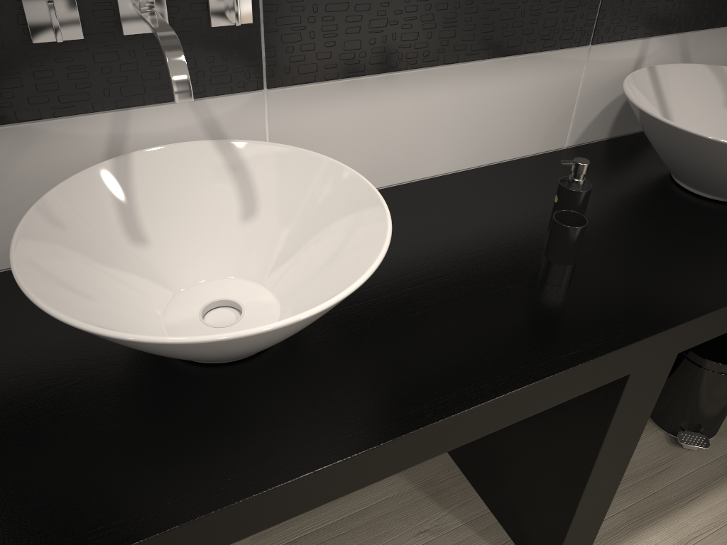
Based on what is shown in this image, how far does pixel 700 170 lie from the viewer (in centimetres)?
142

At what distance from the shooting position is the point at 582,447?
133 cm

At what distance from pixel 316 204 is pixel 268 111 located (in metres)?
0.26

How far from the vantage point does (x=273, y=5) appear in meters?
1.16

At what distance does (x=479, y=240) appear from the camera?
133 centimetres

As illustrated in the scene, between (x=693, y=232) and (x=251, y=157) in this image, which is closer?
(x=251, y=157)

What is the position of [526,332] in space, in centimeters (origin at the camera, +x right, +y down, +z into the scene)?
(29, 14, 110)

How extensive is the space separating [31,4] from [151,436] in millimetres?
683

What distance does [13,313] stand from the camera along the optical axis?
1087 millimetres

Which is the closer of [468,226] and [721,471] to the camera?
[468,226]

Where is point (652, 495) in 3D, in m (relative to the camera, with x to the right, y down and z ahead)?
(0.83, 0.70, 1.81)

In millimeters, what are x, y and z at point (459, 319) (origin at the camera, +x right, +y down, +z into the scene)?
(171, 121, 1122)

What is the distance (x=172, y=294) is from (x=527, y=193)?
864 millimetres

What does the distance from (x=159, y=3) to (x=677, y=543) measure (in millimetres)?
1810

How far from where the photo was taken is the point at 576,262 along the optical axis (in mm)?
1204

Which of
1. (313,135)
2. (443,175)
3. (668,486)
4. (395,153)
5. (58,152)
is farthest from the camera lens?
(668,486)

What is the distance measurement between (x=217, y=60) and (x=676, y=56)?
4.26 ft

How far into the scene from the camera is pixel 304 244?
112 cm

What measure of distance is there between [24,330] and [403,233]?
736 mm

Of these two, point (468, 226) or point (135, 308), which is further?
point (468, 226)

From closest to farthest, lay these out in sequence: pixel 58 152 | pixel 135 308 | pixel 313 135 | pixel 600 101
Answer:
pixel 135 308
pixel 58 152
pixel 313 135
pixel 600 101

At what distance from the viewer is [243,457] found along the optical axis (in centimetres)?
87

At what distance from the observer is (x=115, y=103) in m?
1.12
